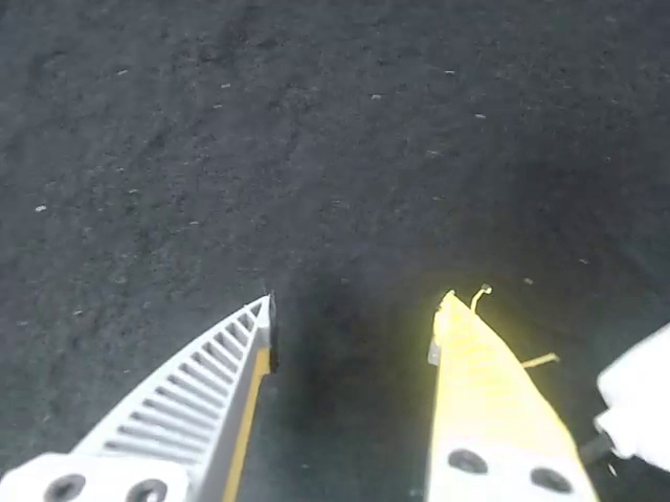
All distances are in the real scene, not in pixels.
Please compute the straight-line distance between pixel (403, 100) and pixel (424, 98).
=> 7 millimetres
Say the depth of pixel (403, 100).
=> 160 millimetres
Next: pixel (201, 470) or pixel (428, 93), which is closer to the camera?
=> Pixel (201, 470)
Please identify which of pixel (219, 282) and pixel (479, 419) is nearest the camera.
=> Pixel (479, 419)
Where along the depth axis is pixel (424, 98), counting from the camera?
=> 160 millimetres
